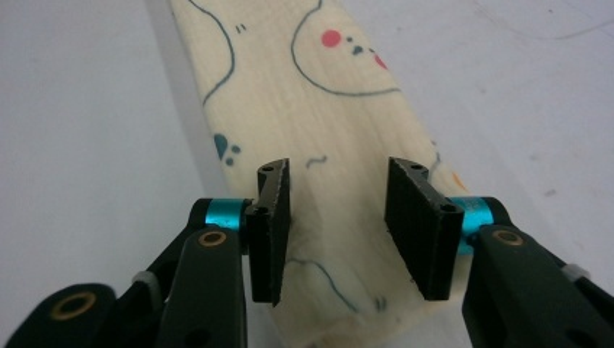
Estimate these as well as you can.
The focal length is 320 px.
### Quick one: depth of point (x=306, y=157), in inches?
around 4.3 inches

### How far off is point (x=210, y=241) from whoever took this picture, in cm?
around 6.7 centimetres

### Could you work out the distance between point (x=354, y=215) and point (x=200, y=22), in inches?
around 5.0 inches

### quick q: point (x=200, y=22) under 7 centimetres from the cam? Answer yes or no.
no

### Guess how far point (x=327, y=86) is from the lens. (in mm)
around 124 millimetres

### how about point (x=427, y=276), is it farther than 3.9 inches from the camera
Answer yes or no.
no

